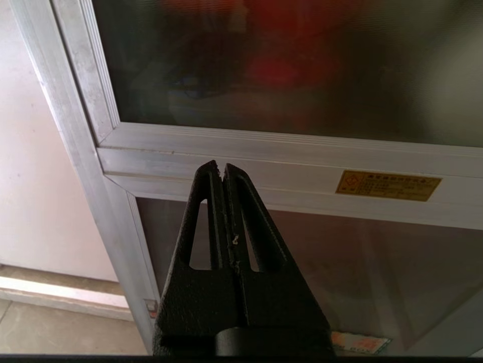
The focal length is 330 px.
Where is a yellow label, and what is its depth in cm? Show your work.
Pixel: (389, 185)
Opposite edges: (339, 181), (434, 190)
Apparent span = sqrt((434 - 339)^2 + (190 - 181)^2) = 95 px
Real span: about 9.1 cm
Distance = focal length * real span / apparent span = 330 * 9.1 / 95 = 31.6 cm
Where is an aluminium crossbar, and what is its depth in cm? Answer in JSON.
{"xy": [298, 161], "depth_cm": 33.0}
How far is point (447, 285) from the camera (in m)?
0.427
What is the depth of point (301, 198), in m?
0.361
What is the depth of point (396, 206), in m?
0.346
